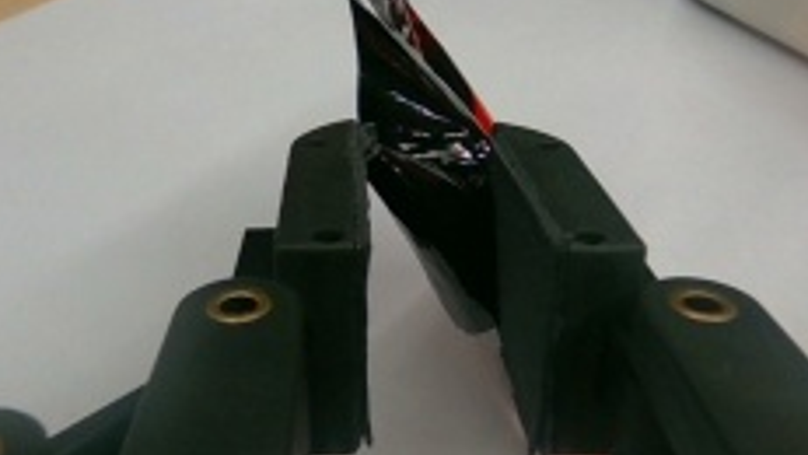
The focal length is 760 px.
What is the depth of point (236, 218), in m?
0.24
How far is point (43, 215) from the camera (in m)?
0.24
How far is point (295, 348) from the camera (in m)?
0.07
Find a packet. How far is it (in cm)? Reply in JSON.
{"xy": [421, 110], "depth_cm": 12.5}
